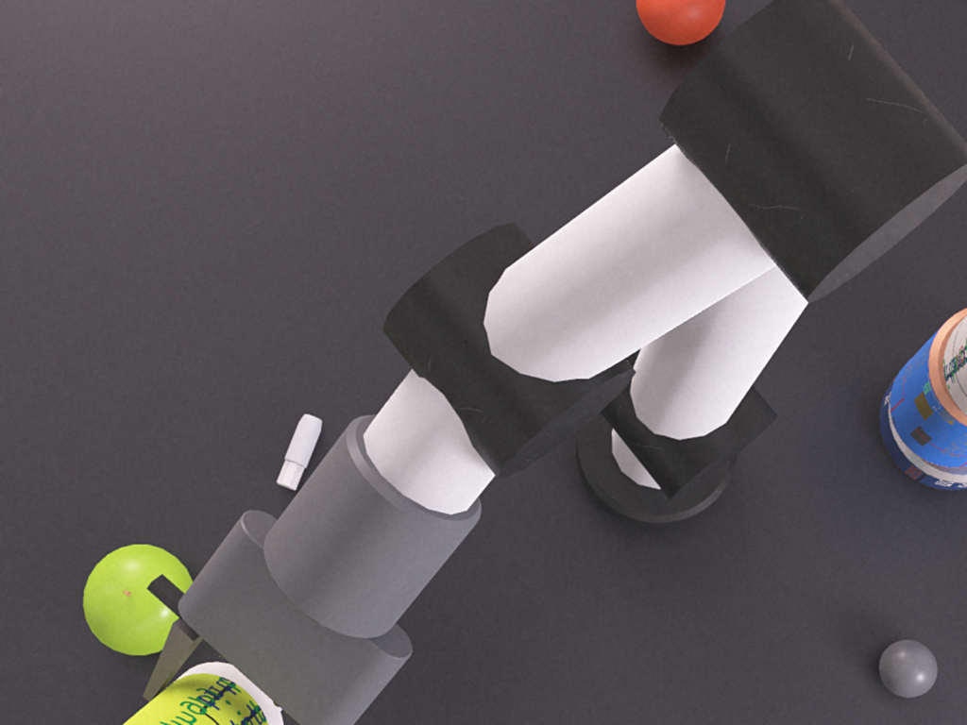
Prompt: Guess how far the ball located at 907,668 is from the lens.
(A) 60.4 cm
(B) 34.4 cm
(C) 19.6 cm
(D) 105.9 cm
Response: D

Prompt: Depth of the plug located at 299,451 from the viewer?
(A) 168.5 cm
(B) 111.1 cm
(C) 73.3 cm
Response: B

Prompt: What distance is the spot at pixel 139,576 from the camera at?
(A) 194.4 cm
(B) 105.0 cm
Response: B

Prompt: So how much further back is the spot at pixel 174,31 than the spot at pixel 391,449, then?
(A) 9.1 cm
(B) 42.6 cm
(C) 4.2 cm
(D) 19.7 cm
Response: B

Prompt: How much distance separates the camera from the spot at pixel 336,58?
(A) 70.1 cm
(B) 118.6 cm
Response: B

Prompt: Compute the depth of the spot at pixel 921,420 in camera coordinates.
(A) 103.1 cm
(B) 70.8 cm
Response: A

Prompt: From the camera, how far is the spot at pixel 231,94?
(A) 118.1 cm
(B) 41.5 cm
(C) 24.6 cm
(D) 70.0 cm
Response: A

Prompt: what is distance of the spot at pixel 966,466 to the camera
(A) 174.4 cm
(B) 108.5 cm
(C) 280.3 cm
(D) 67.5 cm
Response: B

